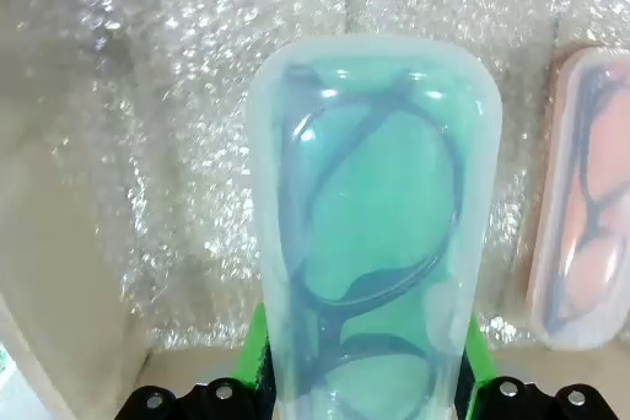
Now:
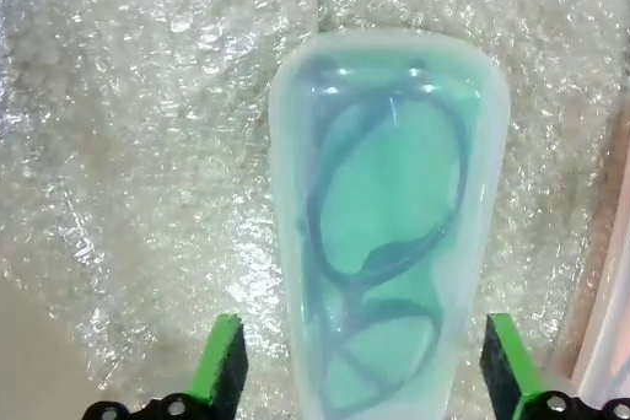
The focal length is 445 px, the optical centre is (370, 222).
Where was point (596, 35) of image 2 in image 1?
[531, 10]
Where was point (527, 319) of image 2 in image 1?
[491, 226]
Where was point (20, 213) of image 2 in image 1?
[80, 138]
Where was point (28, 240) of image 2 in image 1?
[84, 163]
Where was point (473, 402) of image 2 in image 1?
hidden
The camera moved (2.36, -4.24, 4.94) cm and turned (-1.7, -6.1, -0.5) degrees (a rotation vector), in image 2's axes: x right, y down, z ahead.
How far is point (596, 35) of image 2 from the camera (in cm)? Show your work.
Same point in image 1: (531, 10)
Lens distortion: too large to triangulate
Estimated depth: about 11.2 cm
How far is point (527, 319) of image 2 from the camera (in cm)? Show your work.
Same point in image 1: (491, 226)
Lens distortion: too large to triangulate
Estimated depth: about 16.6 cm
